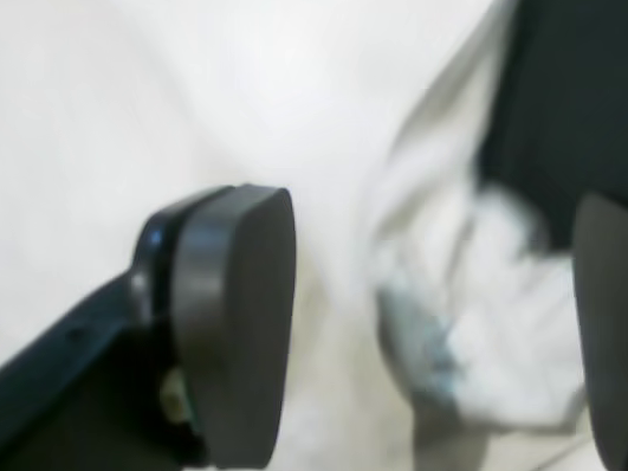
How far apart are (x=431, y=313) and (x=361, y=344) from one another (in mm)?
29

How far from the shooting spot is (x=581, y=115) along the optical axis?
201 mm

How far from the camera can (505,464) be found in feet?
0.664

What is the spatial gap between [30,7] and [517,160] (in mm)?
217

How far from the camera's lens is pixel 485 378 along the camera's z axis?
20.6 centimetres

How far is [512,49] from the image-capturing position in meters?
0.213

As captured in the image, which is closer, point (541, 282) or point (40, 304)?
point (541, 282)

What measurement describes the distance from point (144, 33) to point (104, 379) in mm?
227

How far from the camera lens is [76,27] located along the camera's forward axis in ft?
0.962

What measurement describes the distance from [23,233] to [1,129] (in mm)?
46

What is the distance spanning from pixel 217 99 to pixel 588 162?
0.141 m

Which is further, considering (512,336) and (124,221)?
(124,221)

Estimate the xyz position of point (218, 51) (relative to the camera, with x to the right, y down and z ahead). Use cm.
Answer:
(-3.4, -6.9, 26.4)

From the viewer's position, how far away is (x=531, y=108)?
209 millimetres

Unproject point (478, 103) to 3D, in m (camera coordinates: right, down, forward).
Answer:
(0.056, -0.044, 0.217)

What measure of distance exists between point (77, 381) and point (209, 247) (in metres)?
0.023

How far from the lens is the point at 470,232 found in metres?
0.213

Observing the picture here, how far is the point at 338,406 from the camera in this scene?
0.754 feet

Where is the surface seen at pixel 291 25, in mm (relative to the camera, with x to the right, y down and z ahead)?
(-6, -77, 251)

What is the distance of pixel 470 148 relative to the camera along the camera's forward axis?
0.709 feet
